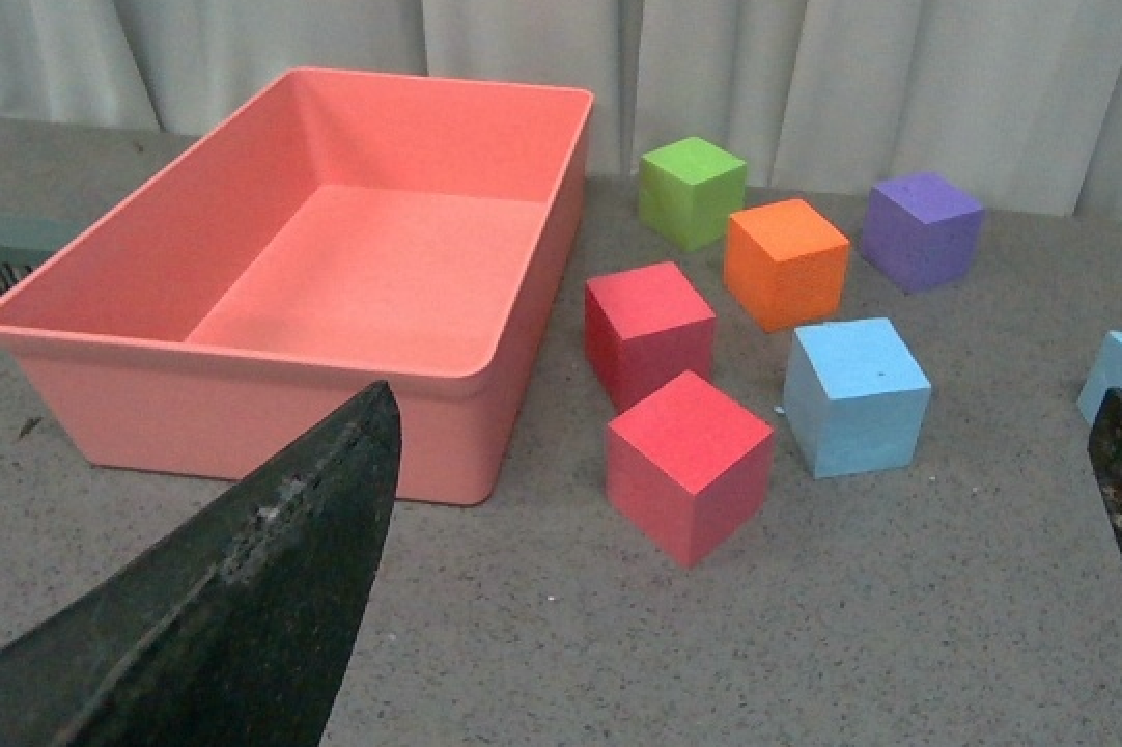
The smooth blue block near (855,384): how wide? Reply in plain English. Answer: I'd estimate 3.3in.
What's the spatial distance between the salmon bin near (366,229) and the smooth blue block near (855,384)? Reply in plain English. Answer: About 15.7in, straight-line.
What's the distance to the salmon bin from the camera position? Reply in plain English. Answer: The depth is 25.1in.
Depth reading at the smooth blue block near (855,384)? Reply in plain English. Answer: Maybe 17.1in.
